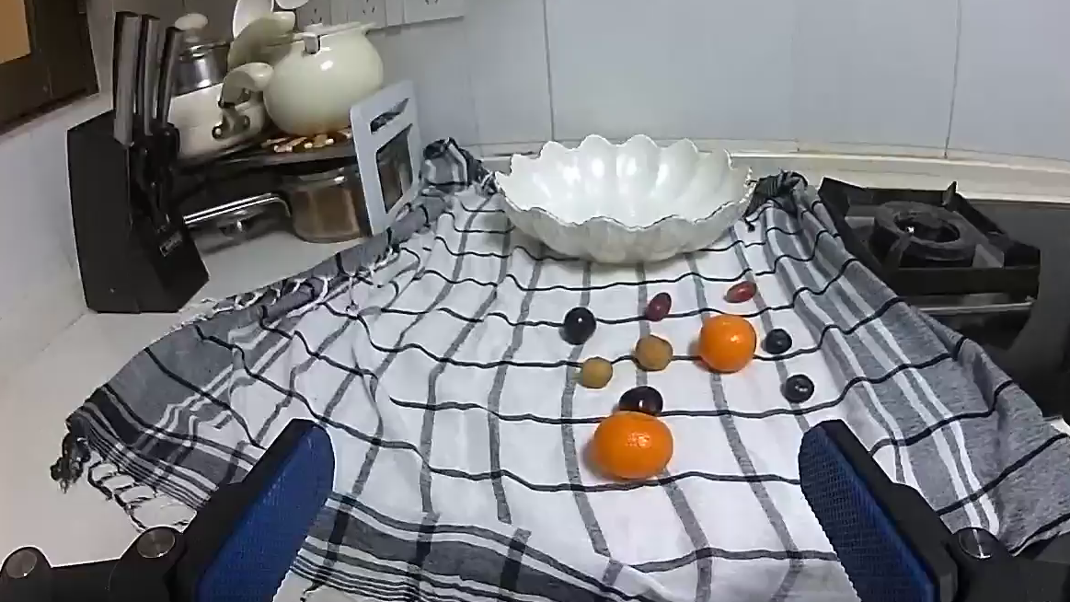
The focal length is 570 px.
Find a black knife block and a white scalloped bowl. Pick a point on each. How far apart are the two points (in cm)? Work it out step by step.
Black knife block: at (140, 261), depth ≈ 49.3 cm
White scalloped bowl: at (636, 199), depth ≈ 69.9 cm
Difference in the image plane ≈ 56.0 cm
Depth difference = 69.9 − 49.3 = 20.6 cm
Total distance = √(difference in the image plane² + depth difference²) = √(56.0² + 20.6²) = 59.7 cm
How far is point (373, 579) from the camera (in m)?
0.256
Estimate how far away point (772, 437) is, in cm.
34.1
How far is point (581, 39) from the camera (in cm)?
69.7
